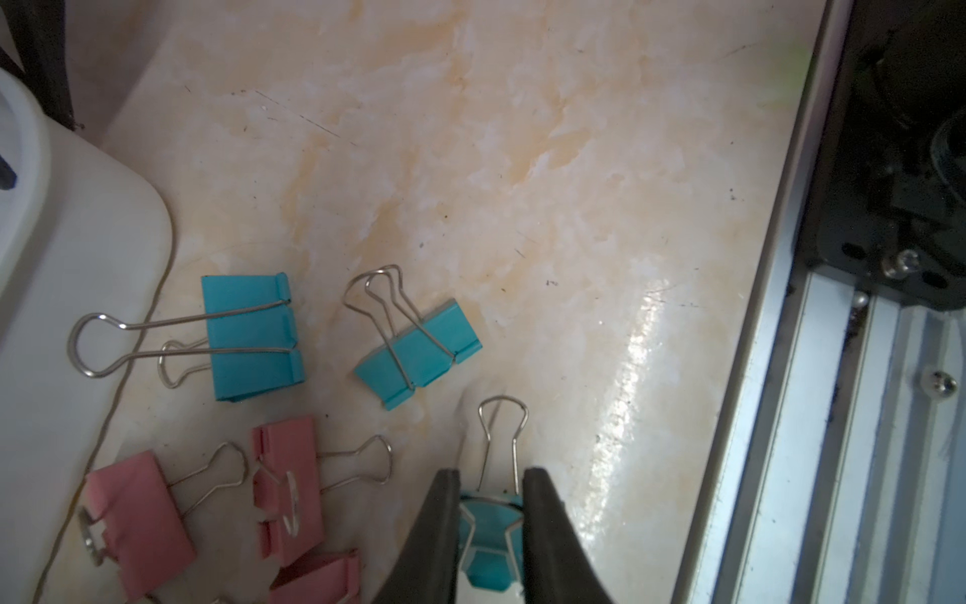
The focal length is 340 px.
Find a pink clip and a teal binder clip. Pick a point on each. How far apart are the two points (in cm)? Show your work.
Pink clip: at (320, 580), depth ≈ 13.4 cm
Teal binder clip: at (417, 355), depth ≈ 14.8 cm
Offset in the image plane ≈ 8.9 cm
Depth offset = 14.8 - 13.4 = 1.4 cm
Straight-line distance = √(offset in the image plane² + depth offset²) = √(8.9² + 1.4²) = 9.0 cm
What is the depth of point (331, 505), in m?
0.152
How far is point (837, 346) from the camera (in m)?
0.156
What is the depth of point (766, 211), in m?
0.170
